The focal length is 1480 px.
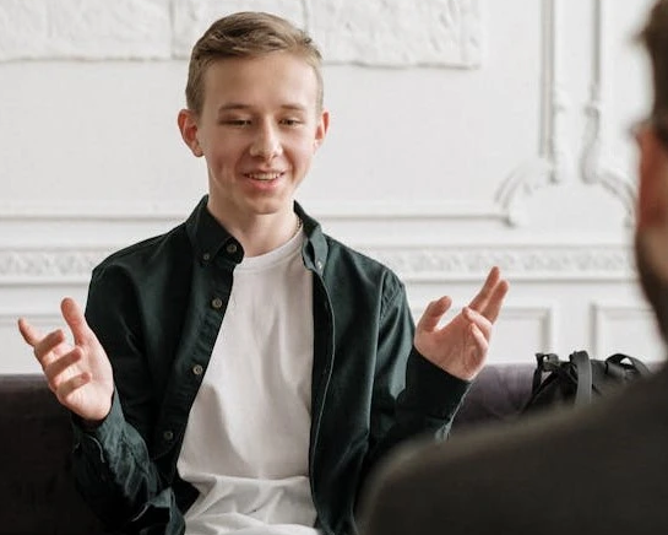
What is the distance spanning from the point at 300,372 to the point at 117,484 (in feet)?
1.17

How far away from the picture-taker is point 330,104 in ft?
13.1

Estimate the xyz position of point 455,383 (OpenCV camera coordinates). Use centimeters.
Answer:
(17, 16, 201)

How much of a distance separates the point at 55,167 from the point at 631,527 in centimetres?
336

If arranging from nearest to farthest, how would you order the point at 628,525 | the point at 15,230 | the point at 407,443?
1. the point at 628,525
2. the point at 407,443
3. the point at 15,230

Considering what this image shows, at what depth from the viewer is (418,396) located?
2060 mm

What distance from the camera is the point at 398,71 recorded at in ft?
13.2

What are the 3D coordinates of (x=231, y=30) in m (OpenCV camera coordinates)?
(-0.16, -0.36, 2.27)

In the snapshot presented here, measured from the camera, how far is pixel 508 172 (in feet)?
13.5

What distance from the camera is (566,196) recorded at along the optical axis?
4.13 metres

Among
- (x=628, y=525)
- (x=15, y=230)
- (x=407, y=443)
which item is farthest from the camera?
(x=15, y=230)

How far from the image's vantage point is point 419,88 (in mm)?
4050

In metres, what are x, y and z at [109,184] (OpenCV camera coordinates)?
(-0.59, -0.22, 3.92)

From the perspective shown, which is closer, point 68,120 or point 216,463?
point 216,463

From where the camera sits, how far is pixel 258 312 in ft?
7.44

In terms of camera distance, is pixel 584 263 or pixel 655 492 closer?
pixel 655 492

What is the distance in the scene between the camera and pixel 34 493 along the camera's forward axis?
7.58 ft

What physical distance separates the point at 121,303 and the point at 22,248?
1.71m

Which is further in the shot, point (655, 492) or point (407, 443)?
point (407, 443)

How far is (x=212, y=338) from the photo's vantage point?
2.20 m

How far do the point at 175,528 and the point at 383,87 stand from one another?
2144 mm

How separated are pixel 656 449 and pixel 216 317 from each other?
1.54 metres

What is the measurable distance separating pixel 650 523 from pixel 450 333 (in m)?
1.29
